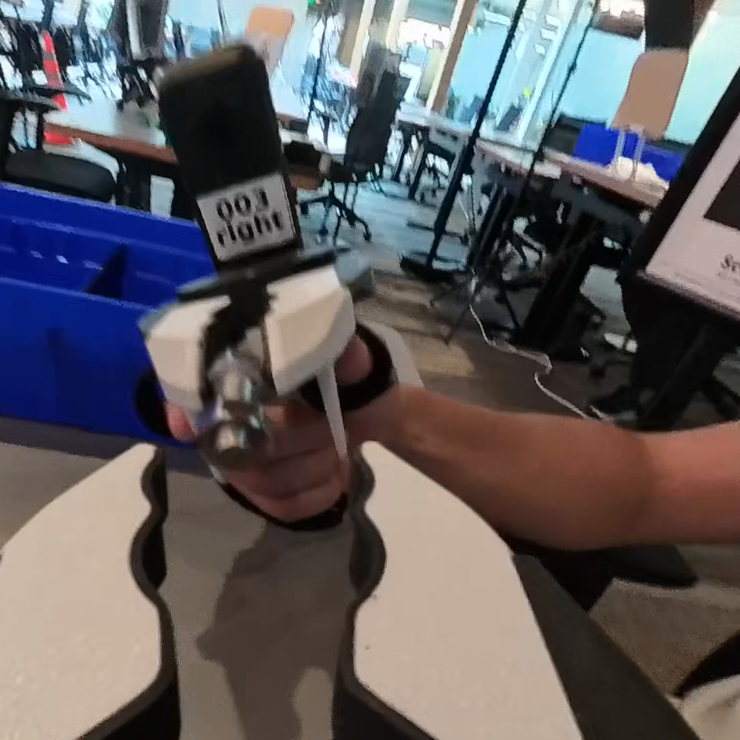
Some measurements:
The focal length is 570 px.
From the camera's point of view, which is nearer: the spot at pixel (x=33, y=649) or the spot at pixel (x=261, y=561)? The spot at pixel (x=33, y=649) is nearer.
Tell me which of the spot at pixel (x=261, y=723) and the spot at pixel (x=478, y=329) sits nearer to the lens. the spot at pixel (x=261, y=723)
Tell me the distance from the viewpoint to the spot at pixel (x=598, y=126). Approximately 3.06 m.
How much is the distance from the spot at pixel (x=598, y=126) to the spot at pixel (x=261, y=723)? ~3.22 m
